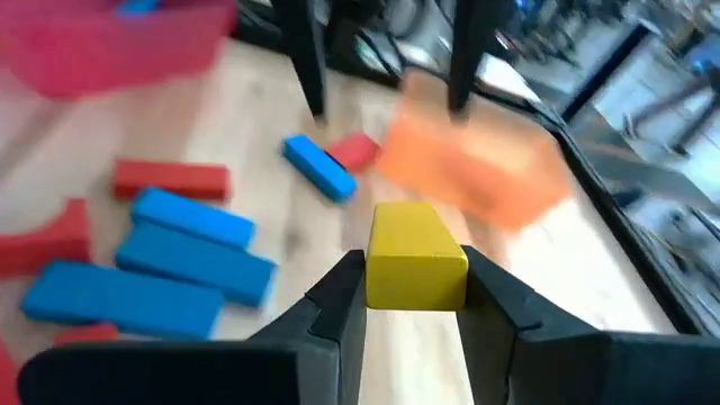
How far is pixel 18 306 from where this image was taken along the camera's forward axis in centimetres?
17.6

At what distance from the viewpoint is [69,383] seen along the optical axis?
3.5 centimetres

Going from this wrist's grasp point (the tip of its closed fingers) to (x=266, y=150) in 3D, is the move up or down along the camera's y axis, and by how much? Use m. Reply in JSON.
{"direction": "up", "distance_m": 0.069}

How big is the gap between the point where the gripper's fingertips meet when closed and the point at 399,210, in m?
0.028

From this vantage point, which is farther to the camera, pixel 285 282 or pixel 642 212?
pixel 642 212

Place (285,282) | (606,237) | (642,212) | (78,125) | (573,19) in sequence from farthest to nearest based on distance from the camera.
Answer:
(573,19) → (642,212) → (606,237) → (78,125) → (285,282)

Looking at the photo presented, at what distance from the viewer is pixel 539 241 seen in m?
0.394

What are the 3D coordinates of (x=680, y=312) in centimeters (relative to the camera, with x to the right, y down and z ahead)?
(32.6, 11.2, 37.6)

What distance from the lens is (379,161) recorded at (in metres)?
0.370

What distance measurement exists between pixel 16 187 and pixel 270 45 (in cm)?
31.3

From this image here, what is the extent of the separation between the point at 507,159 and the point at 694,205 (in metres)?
3.665

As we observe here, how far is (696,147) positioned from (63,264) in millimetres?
5084

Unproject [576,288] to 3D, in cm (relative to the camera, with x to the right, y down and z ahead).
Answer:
(21.0, 8.4, 36.3)

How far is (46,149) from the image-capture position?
254mm

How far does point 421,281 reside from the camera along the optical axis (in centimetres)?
9.4

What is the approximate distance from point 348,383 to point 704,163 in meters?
5.000

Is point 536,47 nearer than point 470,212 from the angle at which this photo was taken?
No

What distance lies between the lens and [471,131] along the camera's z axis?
17.80 inches

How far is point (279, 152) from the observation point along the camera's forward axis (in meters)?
0.341

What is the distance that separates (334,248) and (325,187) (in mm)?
59

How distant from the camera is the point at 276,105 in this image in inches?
15.37

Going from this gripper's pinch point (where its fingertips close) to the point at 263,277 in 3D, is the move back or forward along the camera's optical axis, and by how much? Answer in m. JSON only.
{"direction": "forward", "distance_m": 0.124}

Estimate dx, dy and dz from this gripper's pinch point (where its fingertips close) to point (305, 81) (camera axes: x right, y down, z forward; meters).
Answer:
(-0.032, -0.061, 0.015)

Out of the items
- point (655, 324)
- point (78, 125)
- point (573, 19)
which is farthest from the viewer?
point (573, 19)

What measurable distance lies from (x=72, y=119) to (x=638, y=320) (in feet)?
1.773

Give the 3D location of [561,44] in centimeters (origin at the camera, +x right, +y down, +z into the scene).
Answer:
(221.3, -182.8, 410.8)

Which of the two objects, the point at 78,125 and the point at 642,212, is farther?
the point at 642,212
